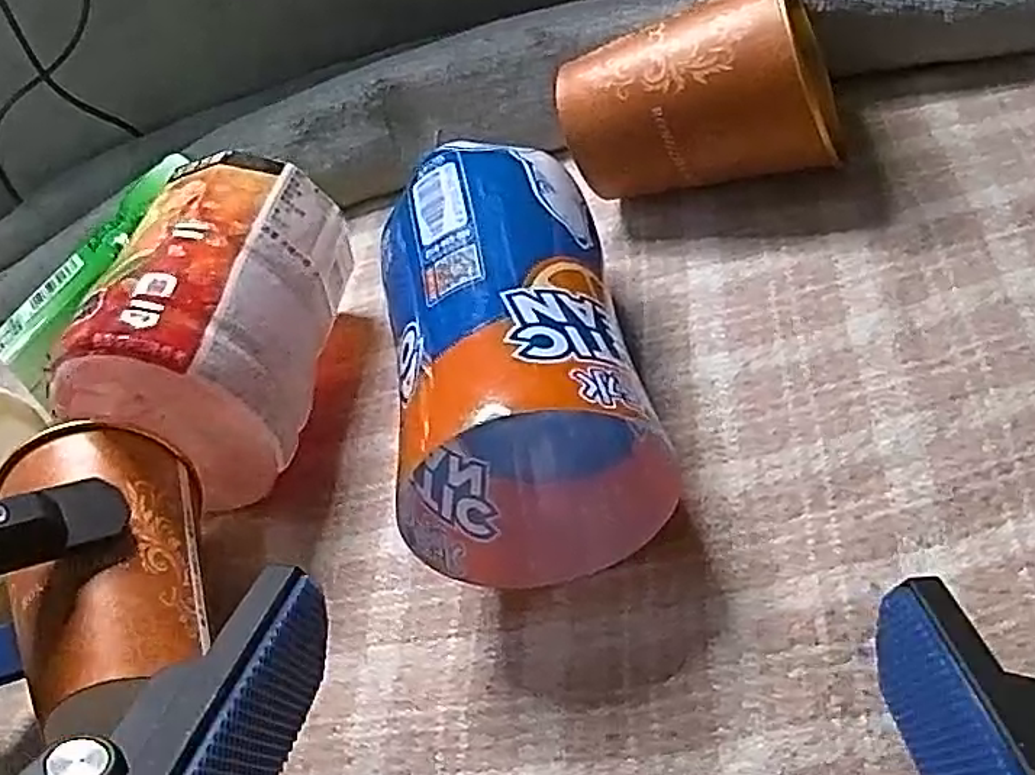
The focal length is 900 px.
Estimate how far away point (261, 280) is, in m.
0.251
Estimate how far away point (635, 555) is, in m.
0.221
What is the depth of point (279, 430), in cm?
23.8
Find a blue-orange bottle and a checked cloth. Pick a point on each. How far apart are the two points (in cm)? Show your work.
Blue-orange bottle: at (518, 380), depth ~ 18.6 cm
Checked cloth: at (1025, 380), depth ~ 21.5 cm
Difference in the image plane ~ 12.8 cm
Depth difference = 21.5 - 18.6 = 2.9 cm
Straight-line distance = sqrt(difference in the image plane**2 + depth difference**2) = sqrt(12.8**2 + 2.9**2) = 13.1 cm
